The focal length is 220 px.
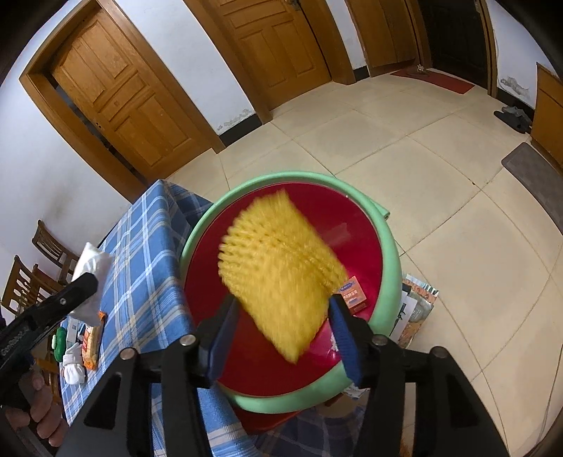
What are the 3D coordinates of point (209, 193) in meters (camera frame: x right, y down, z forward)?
(-0.475, -0.334, 1.329)

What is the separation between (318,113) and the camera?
4.442 feet

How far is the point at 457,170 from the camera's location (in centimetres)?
69.1

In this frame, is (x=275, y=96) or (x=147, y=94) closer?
(x=147, y=94)

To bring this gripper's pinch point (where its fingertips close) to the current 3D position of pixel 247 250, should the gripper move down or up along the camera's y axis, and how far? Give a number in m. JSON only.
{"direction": "up", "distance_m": 0.033}

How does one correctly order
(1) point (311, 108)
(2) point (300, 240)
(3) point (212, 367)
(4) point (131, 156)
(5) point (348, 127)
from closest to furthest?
(3) point (212, 367)
(2) point (300, 240)
(5) point (348, 127)
(1) point (311, 108)
(4) point (131, 156)

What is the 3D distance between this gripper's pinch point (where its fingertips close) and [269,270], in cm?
2.4

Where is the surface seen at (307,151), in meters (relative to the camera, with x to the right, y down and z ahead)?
(0.144, -0.527, 1.146)

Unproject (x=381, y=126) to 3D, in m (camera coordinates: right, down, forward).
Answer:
(0.582, -0.692, 1.029)

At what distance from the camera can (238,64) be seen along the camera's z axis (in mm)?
1139

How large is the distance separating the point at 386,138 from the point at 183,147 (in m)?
1.642

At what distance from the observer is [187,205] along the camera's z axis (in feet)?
1.431

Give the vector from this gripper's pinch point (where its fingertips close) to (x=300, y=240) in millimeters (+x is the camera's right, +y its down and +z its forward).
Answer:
(10, -39, 5)

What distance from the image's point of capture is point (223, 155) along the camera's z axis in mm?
1537

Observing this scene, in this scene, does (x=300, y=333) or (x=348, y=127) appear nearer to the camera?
(x=300, y=333)

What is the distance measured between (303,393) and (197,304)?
18.8cm

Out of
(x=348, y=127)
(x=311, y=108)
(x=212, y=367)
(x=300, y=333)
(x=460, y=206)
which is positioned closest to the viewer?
(x=212, y=367)

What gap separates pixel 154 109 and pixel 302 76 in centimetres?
135.2

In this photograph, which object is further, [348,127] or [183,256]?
[348,127]

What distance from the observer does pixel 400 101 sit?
1.104m

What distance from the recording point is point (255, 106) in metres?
1.453

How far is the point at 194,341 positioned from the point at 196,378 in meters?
0.016

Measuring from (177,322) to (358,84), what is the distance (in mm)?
2099

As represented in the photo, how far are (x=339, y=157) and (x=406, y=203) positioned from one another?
1.468 ft

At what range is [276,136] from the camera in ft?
4.516

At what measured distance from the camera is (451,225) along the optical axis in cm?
60.6

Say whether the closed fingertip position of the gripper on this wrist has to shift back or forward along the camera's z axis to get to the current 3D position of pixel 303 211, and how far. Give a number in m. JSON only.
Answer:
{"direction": "forward", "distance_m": 0.142}
